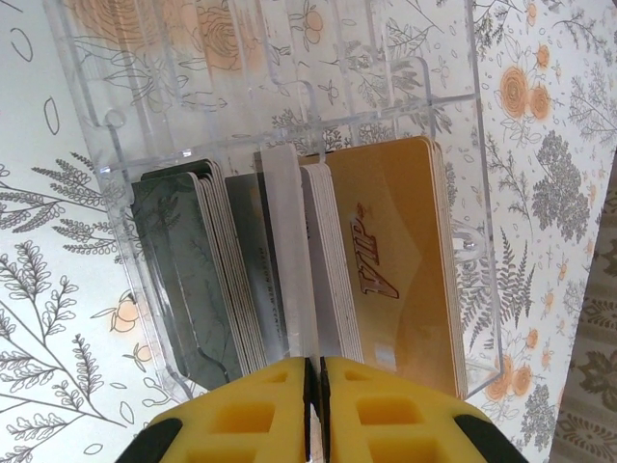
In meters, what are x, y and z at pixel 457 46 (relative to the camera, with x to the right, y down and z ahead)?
(0.102, -0.128, 0.260)

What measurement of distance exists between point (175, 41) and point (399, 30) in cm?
13.8

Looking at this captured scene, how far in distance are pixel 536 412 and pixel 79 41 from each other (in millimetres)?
455

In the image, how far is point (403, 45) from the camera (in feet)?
0.758

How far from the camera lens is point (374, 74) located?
22.0 cm

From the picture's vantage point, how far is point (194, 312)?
0.134 metres

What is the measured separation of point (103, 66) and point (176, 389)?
14.0 centimetres

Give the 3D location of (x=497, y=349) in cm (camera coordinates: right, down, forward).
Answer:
(15.9, 10.1, 31.8)

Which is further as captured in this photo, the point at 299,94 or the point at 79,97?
the point at 299,94

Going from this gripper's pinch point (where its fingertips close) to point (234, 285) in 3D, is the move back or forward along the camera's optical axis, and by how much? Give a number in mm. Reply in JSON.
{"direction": "forward", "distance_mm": 25}

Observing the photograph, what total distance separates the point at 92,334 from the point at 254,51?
0.144 m

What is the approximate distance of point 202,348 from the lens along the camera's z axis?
0.136 meters

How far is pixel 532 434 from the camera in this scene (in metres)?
0.365

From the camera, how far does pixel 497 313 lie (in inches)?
12.35

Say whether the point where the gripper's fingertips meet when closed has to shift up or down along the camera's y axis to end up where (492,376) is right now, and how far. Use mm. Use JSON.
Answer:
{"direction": "down", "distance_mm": 87}

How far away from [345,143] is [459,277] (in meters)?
0.141

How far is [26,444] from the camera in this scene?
0.141m

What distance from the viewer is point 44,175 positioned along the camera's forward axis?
13.7cm

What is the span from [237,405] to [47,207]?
11.6 cm

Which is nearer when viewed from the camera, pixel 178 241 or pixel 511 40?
pixel 178 241

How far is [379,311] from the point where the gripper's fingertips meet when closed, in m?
0.041

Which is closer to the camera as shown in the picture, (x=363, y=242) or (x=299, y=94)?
(x=363, y=242)

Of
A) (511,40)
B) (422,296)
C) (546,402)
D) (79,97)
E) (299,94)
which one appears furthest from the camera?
(546,402)

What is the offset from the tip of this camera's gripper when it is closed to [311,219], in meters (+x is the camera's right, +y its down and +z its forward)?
(-0.001, -0.039, 0.022)

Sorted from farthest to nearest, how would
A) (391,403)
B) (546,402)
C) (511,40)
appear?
(546,402)
(511,40)
(391,403)

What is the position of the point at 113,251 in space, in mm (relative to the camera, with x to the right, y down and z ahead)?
(-80, 8, 152)

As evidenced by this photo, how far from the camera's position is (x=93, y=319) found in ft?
0.491
